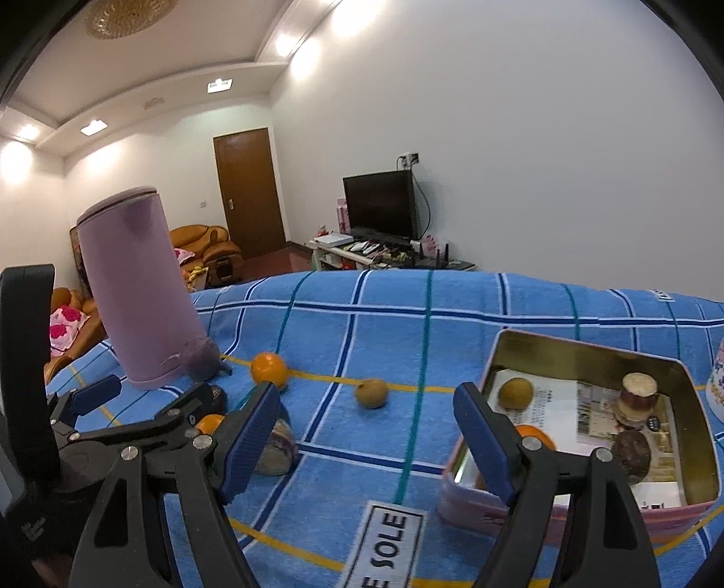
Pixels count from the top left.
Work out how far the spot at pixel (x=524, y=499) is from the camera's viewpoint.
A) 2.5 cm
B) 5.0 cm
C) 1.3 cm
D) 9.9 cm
B)
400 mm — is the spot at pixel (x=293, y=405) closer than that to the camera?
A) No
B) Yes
B)
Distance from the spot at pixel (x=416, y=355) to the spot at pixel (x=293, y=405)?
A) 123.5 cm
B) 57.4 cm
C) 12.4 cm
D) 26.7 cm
C)
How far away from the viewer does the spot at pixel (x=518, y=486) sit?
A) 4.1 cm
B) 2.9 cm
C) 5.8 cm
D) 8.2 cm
C)
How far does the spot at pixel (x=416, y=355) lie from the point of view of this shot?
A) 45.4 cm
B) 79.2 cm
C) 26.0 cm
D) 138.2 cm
C)
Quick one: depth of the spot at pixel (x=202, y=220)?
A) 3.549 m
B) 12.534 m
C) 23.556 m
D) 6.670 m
A)
